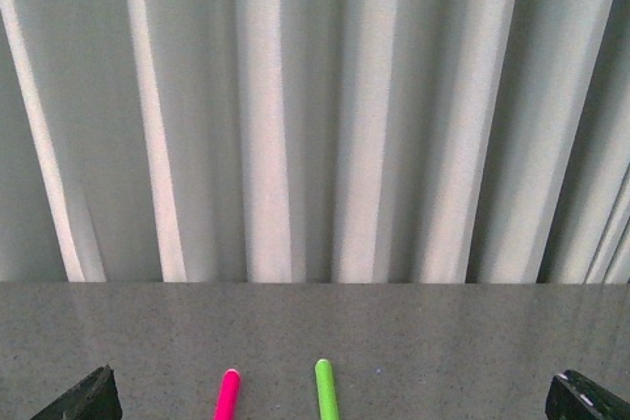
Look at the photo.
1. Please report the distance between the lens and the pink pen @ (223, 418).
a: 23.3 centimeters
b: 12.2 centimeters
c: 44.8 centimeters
c
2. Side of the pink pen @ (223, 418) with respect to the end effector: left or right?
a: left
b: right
a
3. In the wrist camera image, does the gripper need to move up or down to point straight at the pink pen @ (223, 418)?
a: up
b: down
b
